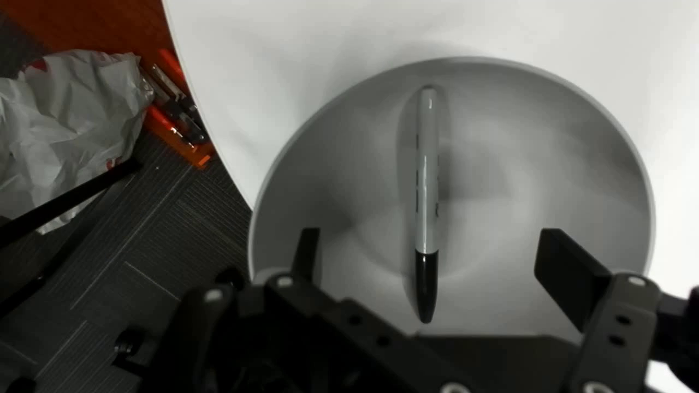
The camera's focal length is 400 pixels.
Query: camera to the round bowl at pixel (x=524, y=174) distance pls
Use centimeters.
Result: 21.7 cm
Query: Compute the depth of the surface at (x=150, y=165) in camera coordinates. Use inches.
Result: 39.1 in
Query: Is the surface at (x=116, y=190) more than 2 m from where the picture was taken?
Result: no
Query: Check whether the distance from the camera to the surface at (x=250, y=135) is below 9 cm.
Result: no
